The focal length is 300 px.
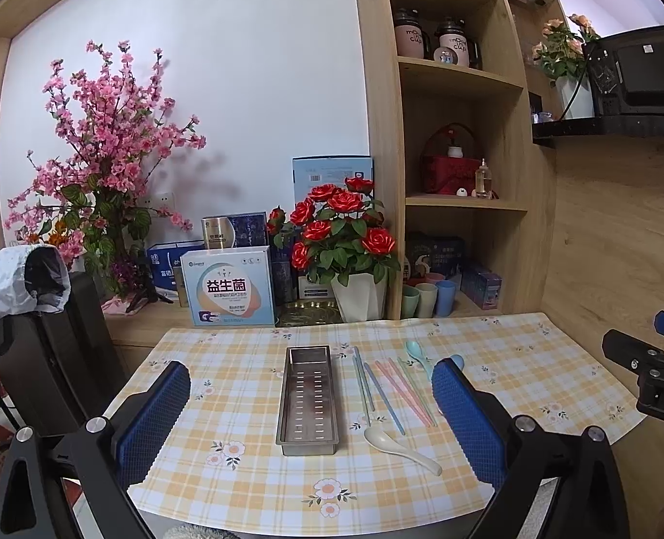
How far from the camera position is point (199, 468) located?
0.366 meters

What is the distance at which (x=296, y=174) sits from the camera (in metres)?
0.974

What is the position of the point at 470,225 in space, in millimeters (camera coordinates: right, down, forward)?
(562, -178, 1113)

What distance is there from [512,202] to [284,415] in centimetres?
83.8

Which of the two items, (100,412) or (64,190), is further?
(64,190)

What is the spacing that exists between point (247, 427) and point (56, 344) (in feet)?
1.853

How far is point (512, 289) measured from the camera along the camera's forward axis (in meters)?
0.856

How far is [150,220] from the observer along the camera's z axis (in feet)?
3.290

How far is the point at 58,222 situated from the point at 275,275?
894 mm

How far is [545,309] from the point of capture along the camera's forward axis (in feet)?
2.698

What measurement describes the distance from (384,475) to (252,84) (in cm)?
121.6

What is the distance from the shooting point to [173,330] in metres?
0.805

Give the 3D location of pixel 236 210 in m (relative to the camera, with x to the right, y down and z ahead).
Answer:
(-0.360, -0.226, 1.079)

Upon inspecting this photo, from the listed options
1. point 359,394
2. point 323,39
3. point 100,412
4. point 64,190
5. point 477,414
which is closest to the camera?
point 477,414

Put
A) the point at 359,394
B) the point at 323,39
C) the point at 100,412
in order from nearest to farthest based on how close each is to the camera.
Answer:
the point at 359,394, the point at 100,412, the point at 323,39

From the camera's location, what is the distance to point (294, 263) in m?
0.775

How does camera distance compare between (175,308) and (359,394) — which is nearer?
(359,394)

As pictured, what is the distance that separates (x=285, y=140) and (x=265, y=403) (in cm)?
88.2

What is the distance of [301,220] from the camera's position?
724mm

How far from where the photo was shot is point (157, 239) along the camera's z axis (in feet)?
3.577

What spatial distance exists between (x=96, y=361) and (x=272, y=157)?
927 millimetres

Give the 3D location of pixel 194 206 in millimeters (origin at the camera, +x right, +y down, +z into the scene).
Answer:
(-532, -251, 1063)

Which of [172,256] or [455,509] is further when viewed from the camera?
[172,256]
